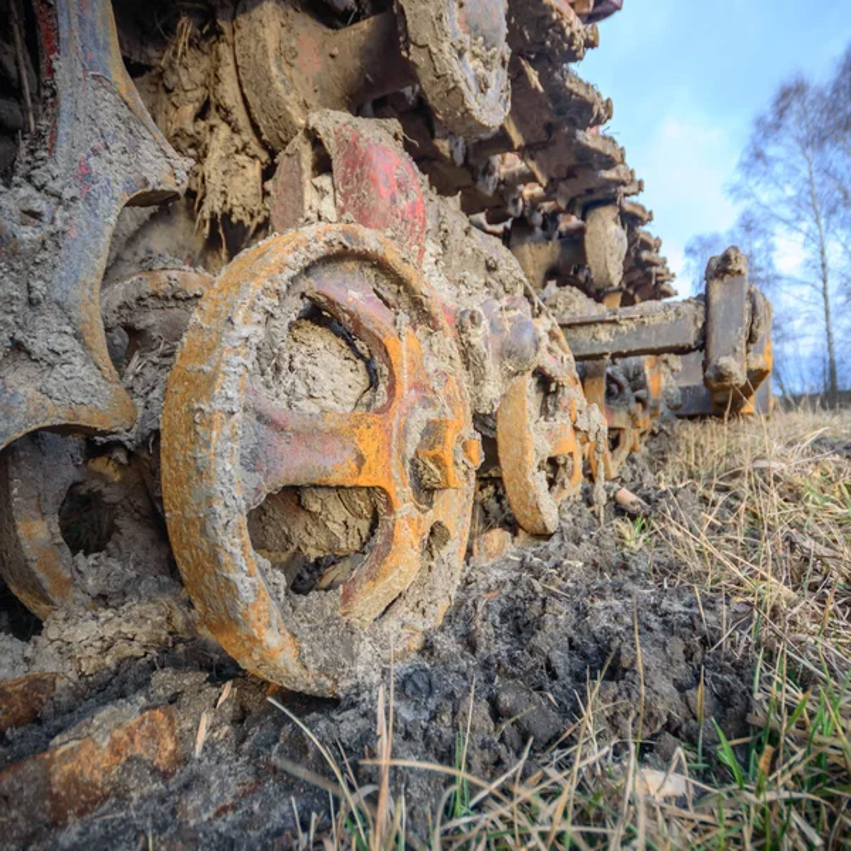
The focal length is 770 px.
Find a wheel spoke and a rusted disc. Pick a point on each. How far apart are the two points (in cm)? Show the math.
Wheel spoke: pixel (309, 448), depth ≈ 87.4 cm
Rusted disc: pixel (316, 455), depth ≈ 88.1 cm
Offset across the image ≈ 1.1 cm
Depth offset = 88.1 - 87.4 = 0.7 cm
Straight-line distance = √(offset across the image² + depth offset²) = √(1.1² + 0.7²) = 1.3 cm
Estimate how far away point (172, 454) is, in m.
0.755
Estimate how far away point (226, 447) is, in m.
0.751
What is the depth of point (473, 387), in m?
1.226
